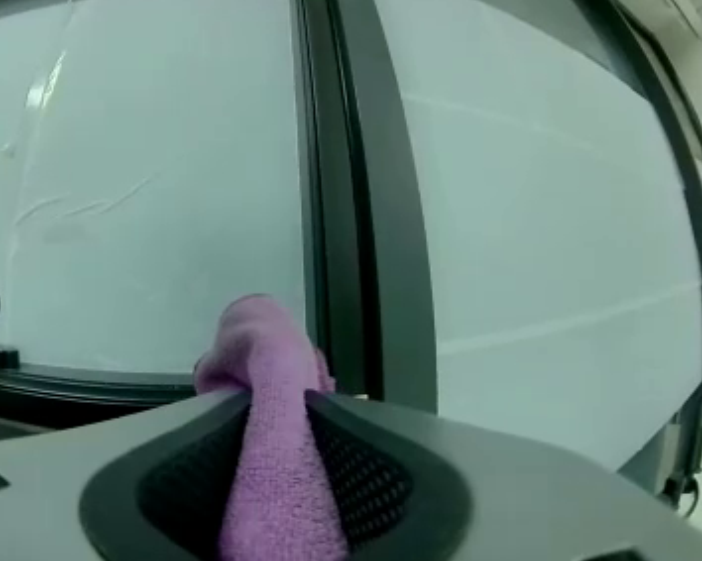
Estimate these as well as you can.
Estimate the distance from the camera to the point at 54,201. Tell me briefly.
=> It's about 10.2 inches away.
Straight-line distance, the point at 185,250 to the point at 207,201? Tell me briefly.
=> Roughly 2.7 inches in a straight line.
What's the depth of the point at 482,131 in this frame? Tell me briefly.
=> 19.1 inches from the camera.
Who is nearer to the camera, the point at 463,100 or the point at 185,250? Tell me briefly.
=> The point at 185,250, it seems.
